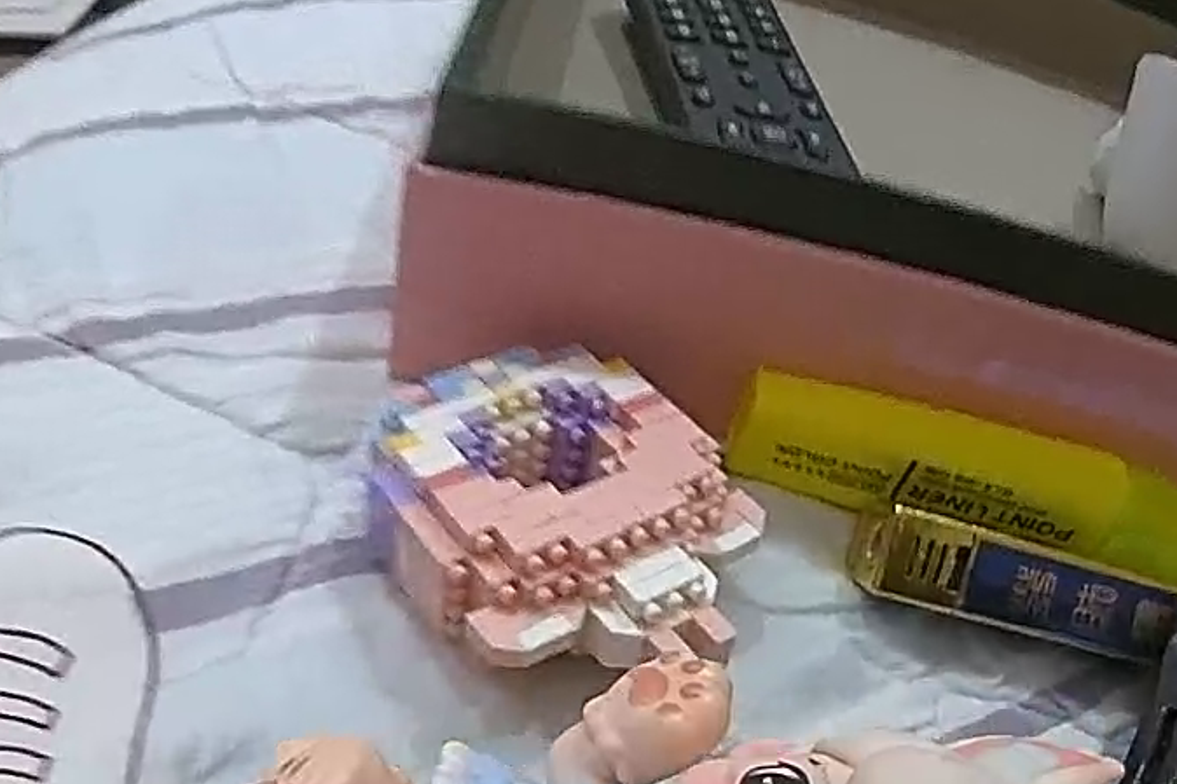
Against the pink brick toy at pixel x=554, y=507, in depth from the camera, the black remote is farther.
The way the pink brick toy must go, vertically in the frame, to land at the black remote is up.
